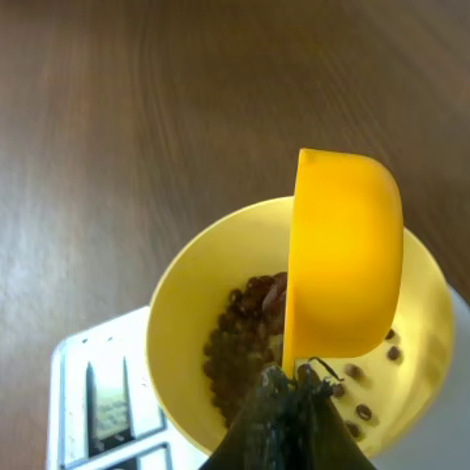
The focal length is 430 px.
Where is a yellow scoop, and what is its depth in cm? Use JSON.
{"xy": [345, 239], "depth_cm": 10.6}
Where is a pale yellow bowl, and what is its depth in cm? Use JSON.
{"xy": [238, 250], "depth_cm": 20.9}
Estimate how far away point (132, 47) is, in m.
0.502
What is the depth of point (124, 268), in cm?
29.5
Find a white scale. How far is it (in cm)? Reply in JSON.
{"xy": [112, 432], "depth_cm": 20.8}
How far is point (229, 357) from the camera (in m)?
0.196
